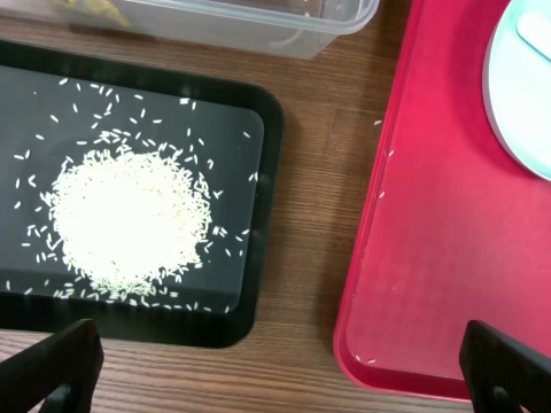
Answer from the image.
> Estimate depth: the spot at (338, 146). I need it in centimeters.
roughly 30.1 centimeters
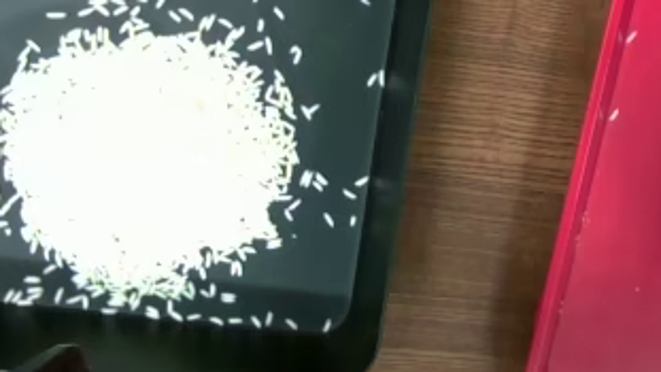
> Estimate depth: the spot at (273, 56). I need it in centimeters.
roughly 28.7 centimeters
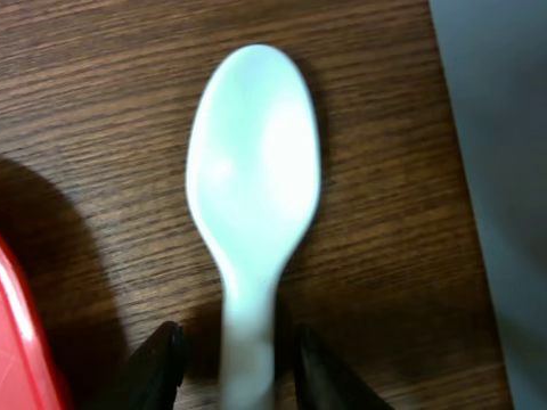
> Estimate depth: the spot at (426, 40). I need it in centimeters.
roughly 10.8 centimeters
